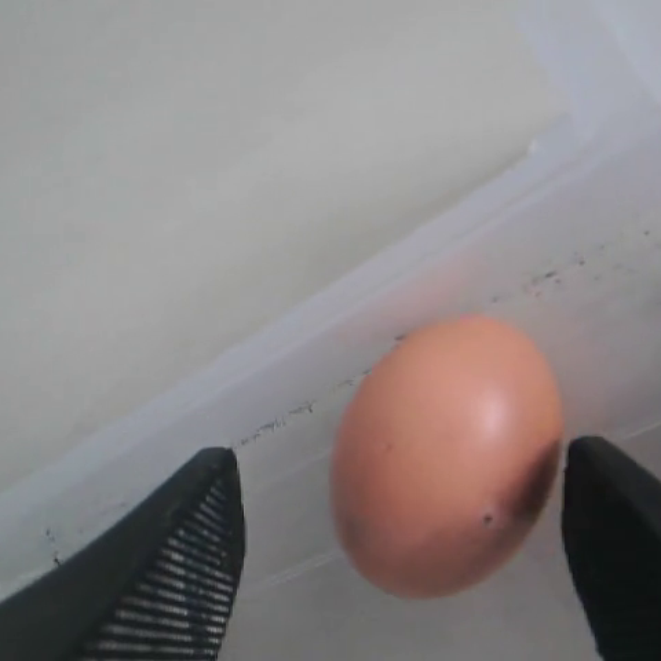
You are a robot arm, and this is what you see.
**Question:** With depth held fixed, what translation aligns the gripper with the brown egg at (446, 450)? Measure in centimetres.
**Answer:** right 0.7 and up 1.2

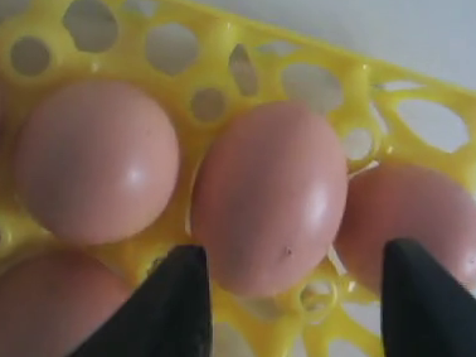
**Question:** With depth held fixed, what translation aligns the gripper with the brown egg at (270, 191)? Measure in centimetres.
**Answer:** left 0.5 and up 0.4

